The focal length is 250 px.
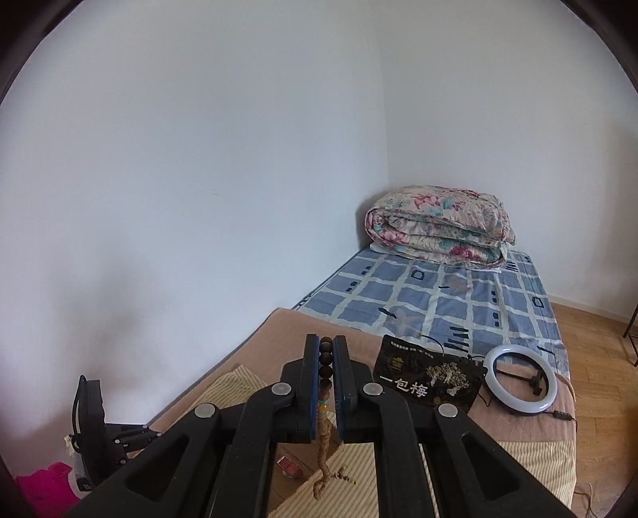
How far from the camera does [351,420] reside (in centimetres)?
6.4

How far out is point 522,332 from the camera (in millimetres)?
613

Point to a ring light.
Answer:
(520, 380)

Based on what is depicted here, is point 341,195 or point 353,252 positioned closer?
point 341,195

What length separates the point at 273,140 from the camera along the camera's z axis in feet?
2.014

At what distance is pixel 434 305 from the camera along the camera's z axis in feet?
2.649

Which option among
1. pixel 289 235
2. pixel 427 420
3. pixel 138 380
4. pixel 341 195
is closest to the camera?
pixel 427 420

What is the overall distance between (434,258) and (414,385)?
2.590 ft

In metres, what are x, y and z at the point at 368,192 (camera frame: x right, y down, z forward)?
(0.253, -0.457, 1.241)

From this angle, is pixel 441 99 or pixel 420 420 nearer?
pixel 420 420

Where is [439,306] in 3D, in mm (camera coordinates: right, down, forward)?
(421, 102, 803)

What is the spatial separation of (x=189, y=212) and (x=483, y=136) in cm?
150.9

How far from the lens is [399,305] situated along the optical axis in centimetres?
81.4

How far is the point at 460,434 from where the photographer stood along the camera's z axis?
0.048m

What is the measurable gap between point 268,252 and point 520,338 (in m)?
0.861

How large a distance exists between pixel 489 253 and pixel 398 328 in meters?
0.645

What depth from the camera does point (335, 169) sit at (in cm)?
92.8

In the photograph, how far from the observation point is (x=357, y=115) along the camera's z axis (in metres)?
0.976
